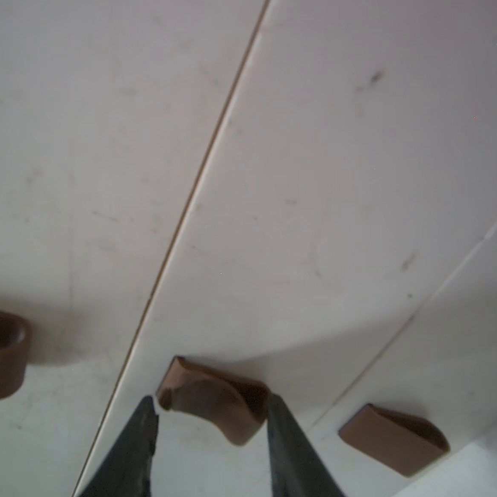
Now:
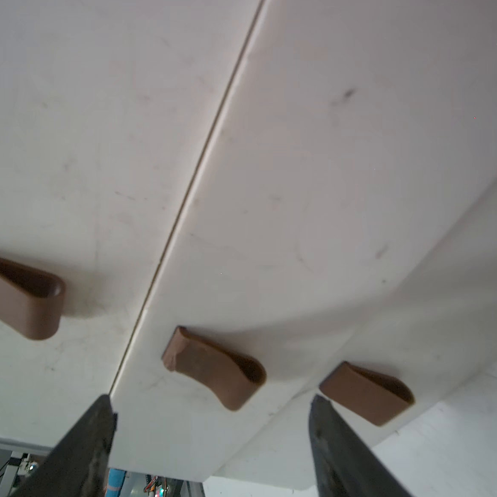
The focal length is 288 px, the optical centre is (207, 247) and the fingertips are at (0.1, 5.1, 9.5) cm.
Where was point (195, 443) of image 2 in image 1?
[199, 489]
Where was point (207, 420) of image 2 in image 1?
[210, 463]
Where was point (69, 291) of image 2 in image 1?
[36, 335]
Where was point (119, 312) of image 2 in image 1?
[100, 357]
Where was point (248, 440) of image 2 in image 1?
[257, 480]
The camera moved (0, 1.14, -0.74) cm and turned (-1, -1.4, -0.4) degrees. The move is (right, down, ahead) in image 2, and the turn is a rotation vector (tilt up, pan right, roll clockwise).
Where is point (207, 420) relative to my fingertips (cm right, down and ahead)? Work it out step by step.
In image 1: (210, 463)
Lens distortion: small
With the camera's turn undone = (210, 463) rotated by (1, 1.4, 0.4) degrees = (215, 455)
Parallax in y = 455 - 420 = 35 px
Pixels from centre = 455 - 247 = 208 px
Depth = (focal length × move down - pixels from centre × move ahead) / parallax = (288 × 1.14 - 208 × (-0.74)) / 35 = (328.32 - (-153.92)) / 35 = 482.24 / 35 = 13.8 cm
Right of the camera ≈ 0.0 cm
Down from the camera ≈ 7.7 cm
Offset = (right, down, depth) - fingertips = (0.0, 7.7, 13.8) - (0.1, 5.1, 9.5) = (-0.1, 2.6, 4.3) cm
If I closed now, would that point be between the fingertips? no
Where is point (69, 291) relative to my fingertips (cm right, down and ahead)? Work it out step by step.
In image 1: (36, 335)
Lens distortion: small
With the camera's turn undone = (36, 335) rotated by (1, 1.4, 0.4) degrees = (46, 327)
Parallax in y = 327 - 291 = 36 px
Pixels from centre = 327 - 247 = 80 px
Depth = (focal length × move down - pixels from centre × move ahead) / parallax = (288 × 1.14 - 80 × (-0.74)) / 36 = (328.32 - (-59.2)) / 36 = 387.52 / 36 = 10.8 cm
Right of the camera ≈ -5.2 cm
Down from the camera ≈ 1.5 cm
Offset = (right, down, depth) - fingertips = (-5.2, 1.5, 10.8) - (0.1, 5.1, 9.5) = (-5.3, -3.6, 1.3) cm
If I closed now, would that point be between the fingertips? no
